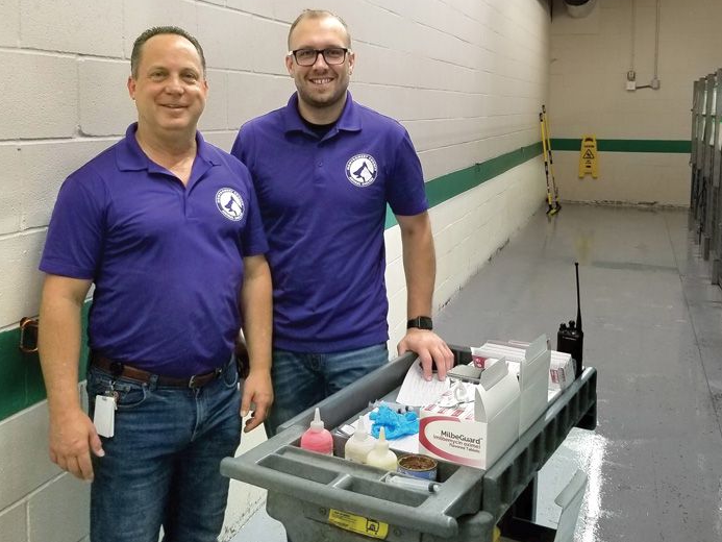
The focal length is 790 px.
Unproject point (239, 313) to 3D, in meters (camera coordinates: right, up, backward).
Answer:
(-0.30, -0.10, -1.95)

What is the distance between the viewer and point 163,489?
1.85 meters

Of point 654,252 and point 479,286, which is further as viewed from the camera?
point 654,252

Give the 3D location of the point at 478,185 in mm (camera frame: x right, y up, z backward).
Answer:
(1076, 786, -7223)

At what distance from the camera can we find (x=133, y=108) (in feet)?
7.04

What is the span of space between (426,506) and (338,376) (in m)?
0.98

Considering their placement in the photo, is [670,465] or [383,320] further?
[670,465]

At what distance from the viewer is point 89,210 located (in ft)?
5.38

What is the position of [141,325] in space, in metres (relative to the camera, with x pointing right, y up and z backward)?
(-0.48, -0.12, -1.72)

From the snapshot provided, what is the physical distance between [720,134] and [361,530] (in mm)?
6230

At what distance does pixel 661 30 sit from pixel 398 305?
30.2ft

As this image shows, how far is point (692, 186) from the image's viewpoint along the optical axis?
10.4 metres

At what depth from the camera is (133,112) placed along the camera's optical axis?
2.15 meters

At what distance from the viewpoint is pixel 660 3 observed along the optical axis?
11613 mm

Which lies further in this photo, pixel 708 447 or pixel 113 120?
pixel 708 447

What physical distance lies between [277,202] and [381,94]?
7.22ft

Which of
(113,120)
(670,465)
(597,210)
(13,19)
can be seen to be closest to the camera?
(13,19)

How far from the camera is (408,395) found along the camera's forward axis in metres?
1.83

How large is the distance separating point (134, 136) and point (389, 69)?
2668 mm

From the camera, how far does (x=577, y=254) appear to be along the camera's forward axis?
8.27m

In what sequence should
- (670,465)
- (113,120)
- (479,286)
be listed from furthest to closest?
1. (479,286)
2. (670,465)
3. (113,120)

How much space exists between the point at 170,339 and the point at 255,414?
0.37 meters

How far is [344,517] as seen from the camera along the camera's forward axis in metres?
1.31
